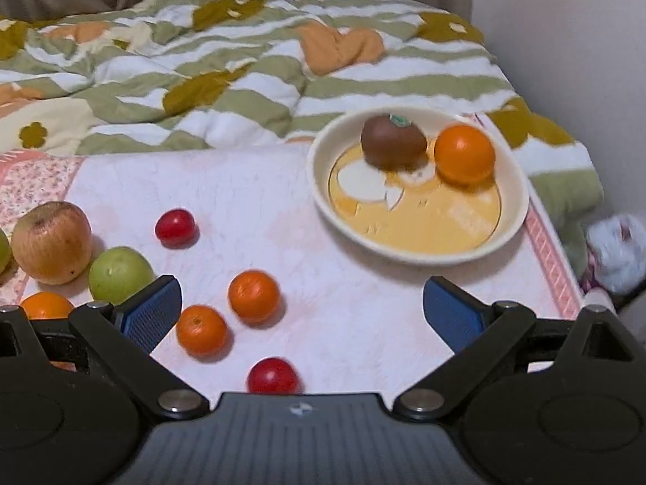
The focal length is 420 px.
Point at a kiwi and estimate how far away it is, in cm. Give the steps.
Position in the image: (394, 142)
Opposite edges: (360, 143), (427, 143)
Size in the image = 427 - 360 = 67 px
True size: about 6.4 cm
Depth = focal length * true size / size in the image = 420 * 6.4 / 67 = 40.1 cm
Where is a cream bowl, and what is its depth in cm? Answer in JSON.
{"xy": [510, 225], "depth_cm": 30.6}
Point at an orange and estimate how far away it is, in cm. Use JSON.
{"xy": [464, 154], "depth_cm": 35.0}
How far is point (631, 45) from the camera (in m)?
0.57
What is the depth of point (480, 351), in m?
0.07
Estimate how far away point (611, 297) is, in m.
0.61
